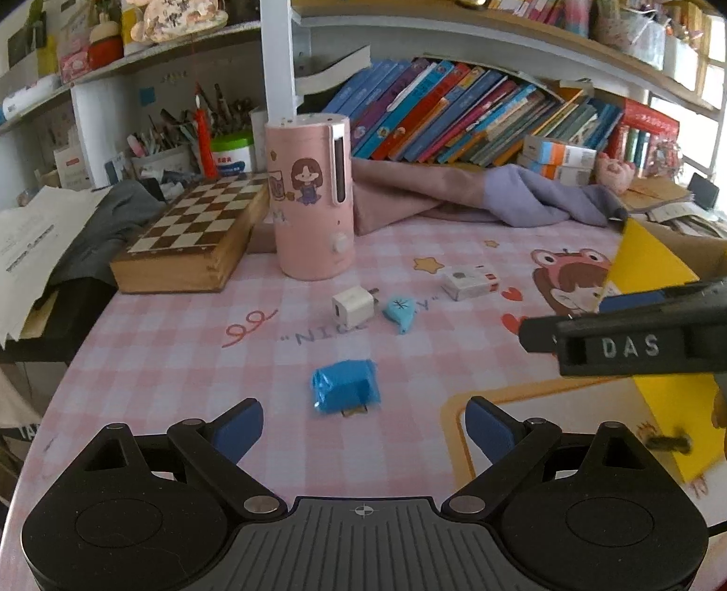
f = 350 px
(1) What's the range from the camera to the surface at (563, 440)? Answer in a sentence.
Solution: The surface at (563, 440) sits 79 mm from the camera.
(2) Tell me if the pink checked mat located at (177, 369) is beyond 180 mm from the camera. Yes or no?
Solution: yes
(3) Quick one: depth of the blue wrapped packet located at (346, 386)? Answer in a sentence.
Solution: The blue wrapped packet located at (346, 386) appears at a camera distance of 238 mm.
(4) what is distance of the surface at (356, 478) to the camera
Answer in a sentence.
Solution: From the look of it, the surface at (356, 478) is 203 mm from the camera.
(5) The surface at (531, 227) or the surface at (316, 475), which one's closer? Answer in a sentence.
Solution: Of the surface at (316, 475) and the surface at (531, 227), the one in front from the camera's view is the surface at (316, 475).
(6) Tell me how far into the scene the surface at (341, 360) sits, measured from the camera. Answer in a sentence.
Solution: The image puts the surface at (341, 360) at a depth of 286 mm.
